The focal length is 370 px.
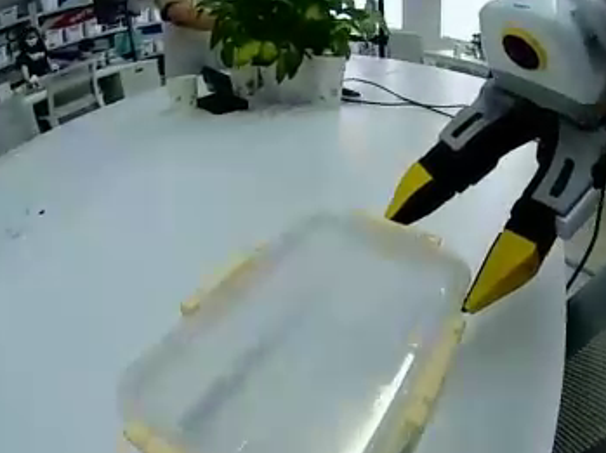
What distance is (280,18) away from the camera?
2.175ft

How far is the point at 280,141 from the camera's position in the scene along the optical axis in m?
0.561

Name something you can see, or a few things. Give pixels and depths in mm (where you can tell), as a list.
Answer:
- clear plastic container (292, 367)
- potted plant (275, 37): 680 mm
- white table (23, 323): 239 mm

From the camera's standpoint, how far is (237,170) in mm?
469

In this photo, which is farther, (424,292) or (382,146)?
(382,146)

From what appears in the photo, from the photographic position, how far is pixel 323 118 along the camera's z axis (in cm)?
67.4

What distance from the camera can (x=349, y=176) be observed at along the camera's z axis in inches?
17.83

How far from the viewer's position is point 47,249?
1.095ft

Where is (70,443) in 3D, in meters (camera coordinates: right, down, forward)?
(-0.138, 0.122, 0.157)

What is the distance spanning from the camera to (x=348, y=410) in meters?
0.155

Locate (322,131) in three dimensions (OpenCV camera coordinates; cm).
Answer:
(3.3, -16.2, 60.8)

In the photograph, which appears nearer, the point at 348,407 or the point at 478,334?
the point at 348,407

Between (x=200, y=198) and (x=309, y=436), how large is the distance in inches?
12.36

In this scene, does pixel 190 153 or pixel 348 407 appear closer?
pixel 348 407

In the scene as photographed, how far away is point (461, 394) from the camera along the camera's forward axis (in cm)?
19.5

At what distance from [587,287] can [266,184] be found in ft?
1.176

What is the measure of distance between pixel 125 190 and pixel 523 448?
19.37 inches

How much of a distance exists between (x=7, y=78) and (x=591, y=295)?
6081mm
